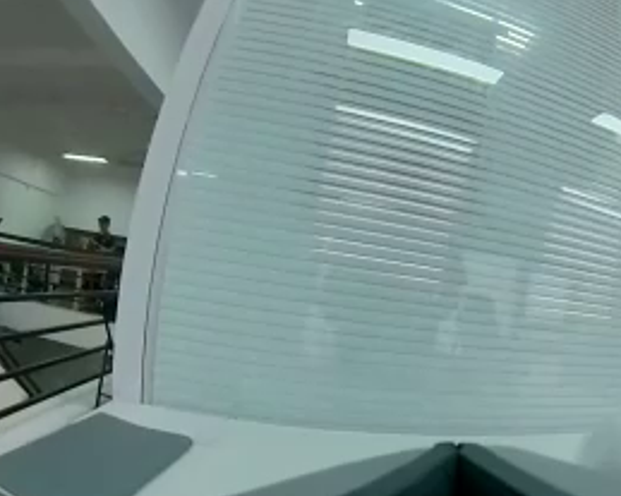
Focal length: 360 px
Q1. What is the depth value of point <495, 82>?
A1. About 621 mm.

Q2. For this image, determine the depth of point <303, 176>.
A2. Somewhere near 629 mm.

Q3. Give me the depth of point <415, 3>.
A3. Depth: 652 mm.

